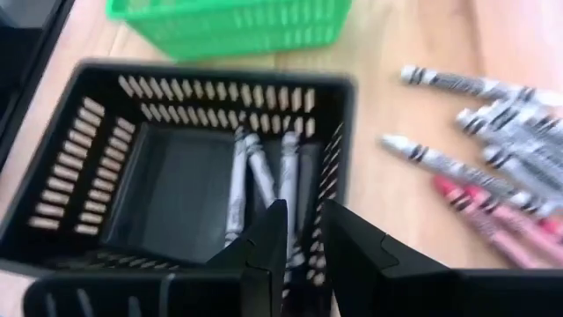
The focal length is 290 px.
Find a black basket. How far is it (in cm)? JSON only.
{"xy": [132, 162], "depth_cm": 19.0}
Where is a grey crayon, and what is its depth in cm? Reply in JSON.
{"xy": [237, 195], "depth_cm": 15.7}
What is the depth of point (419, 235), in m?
0.153
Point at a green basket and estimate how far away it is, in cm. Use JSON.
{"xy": [198, 29], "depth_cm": 17.6}
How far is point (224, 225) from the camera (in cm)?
16.6
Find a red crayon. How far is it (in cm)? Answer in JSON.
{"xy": [497, 237], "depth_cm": 14.2}
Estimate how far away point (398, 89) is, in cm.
18.5
